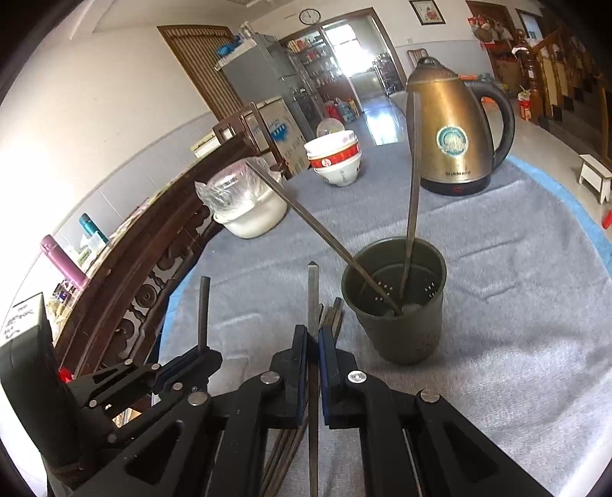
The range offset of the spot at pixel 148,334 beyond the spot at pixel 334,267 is 4.5 inches.
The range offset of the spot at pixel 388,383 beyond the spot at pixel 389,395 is 5.1 inches.
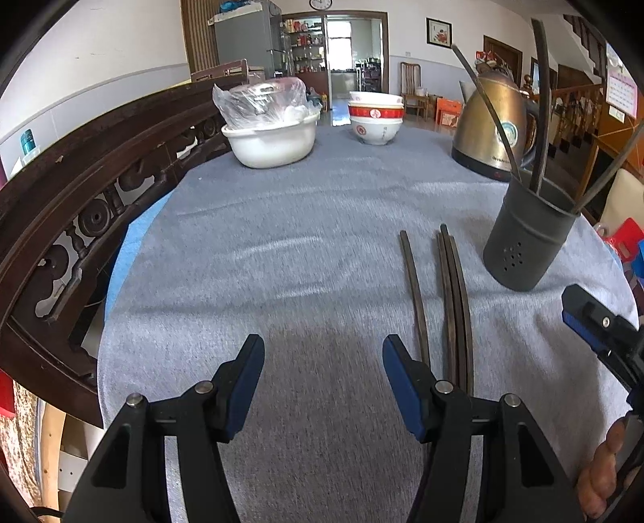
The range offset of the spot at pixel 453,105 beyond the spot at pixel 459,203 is 100.4 inches.
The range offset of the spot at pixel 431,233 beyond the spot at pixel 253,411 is 4.4 inches.
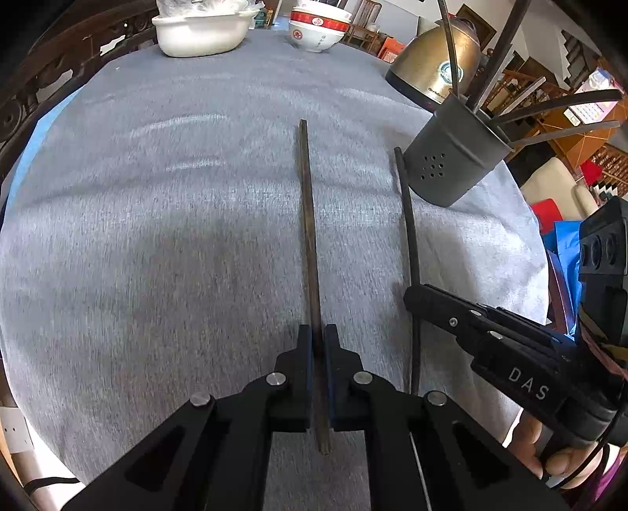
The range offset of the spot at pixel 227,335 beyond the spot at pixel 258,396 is 1.9 inches.
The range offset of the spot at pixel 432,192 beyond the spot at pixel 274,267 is 2.4 inches.
